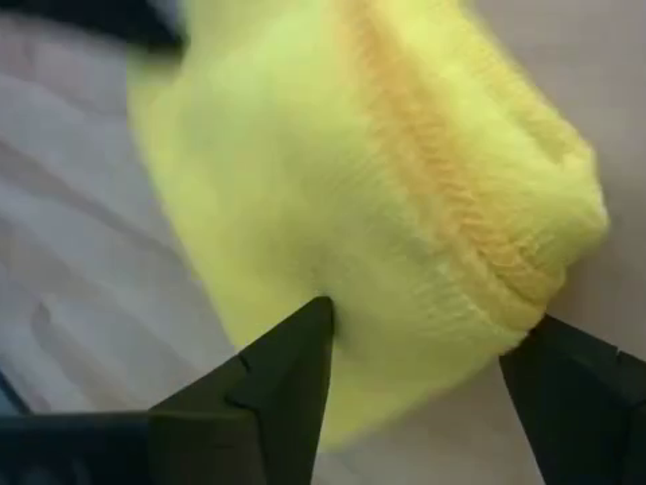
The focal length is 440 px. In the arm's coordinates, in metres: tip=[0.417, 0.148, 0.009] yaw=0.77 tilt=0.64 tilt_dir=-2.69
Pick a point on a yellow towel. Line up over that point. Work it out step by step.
Yellow towel: pixel (372, 169)
Going straight down, the gripper lands at: (424, 315)
Gap right in the picture ≈ -0.005 m
Gap up in the picture ≈ 0.035 m
Picture right, in the arm's axes = (cos(yaw), sin(yaw)) = (cos(0.77), sin(0.77)) = (0.718, 0.696)
Picture up, in the arm's axes = (-sin(yaw), cos(yaw)) = (-0.696, 0.718)
Move = gap right × picture right + gap up × picture up = -0.005 × (0.718, 0.696) + 0.035 × (-0.696, 0.718) = (-0.028, 0.022) m
Target = tip + move = (0.417, 0.148) + (-0.028, 0.022) = (0.389, 0.170) m
Length of the move = √((-0.028)² + 0.022²) = 0.036 m
Lined up before moving (within 0.02 m)? 0.036 ≥ 0.02, so no
